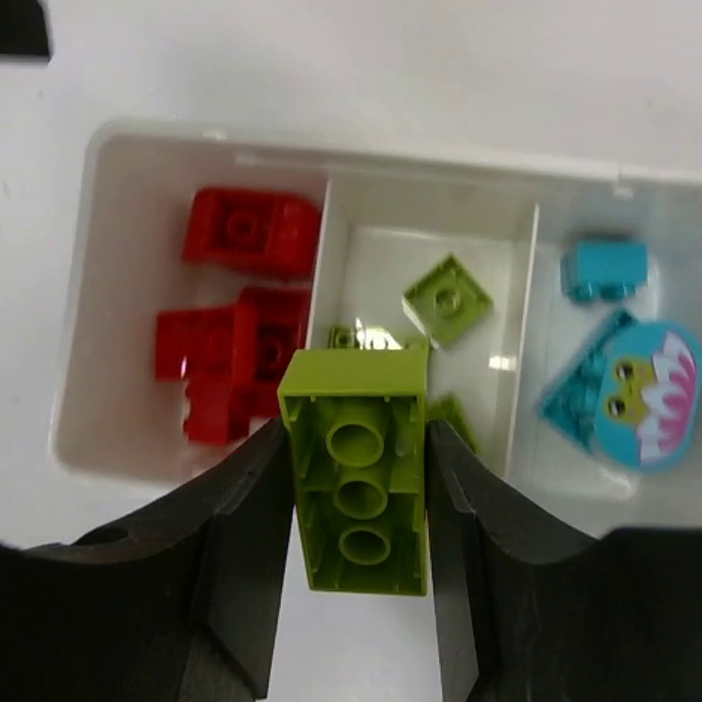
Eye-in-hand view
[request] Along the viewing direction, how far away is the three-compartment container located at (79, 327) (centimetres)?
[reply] 22.3 centimetres.
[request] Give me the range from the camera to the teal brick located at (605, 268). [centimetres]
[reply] 26.5 centimetres.
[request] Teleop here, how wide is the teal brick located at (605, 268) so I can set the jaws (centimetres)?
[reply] 4.0 centimetres.
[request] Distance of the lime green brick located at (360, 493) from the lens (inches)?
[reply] 5.6 inches.
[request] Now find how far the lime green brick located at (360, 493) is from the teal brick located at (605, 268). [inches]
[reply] 7.0 inches.
